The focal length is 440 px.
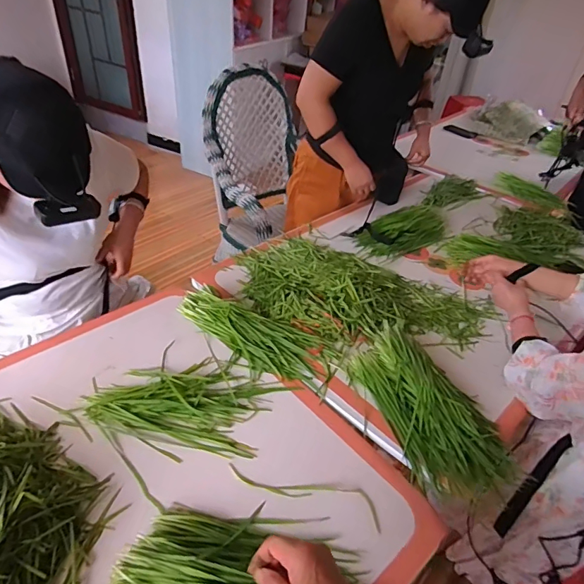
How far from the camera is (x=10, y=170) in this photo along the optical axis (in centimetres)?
77.4

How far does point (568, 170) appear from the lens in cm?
177.8

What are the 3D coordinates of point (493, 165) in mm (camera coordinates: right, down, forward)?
(985, -619, 2158)

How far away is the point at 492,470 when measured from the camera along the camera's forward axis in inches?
31.19

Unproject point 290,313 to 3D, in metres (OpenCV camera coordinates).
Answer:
(-0.004, 0.050, 1.026)

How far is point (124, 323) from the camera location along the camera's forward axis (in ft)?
3.35

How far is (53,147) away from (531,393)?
3.244 ft

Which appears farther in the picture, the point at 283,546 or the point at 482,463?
the point at 482,463

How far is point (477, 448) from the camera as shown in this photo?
2.615ft

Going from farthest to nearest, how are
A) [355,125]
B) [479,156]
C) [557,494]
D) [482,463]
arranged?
1. [479,156]
2. [355,125]
3. [557,494]
4. [482,463]

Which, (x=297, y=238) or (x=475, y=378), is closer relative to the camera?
(x=475, y=378)

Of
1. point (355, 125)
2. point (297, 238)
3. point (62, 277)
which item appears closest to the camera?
point (62, 277)

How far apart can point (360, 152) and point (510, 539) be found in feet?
4.03

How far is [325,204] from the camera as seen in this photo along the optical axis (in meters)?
1.55

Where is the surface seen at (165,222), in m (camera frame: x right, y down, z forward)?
(-0.819, -0.449, 2.849)

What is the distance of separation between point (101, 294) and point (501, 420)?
100.4 cm

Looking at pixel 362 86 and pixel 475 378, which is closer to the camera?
pixel 475 378

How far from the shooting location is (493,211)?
1620 mm

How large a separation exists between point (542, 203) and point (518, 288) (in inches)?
33.51

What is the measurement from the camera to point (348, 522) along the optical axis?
27.45 inches

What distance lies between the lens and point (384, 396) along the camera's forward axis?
34.39 inches

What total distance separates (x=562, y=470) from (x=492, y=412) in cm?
18.9

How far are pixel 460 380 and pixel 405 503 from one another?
1.130ft
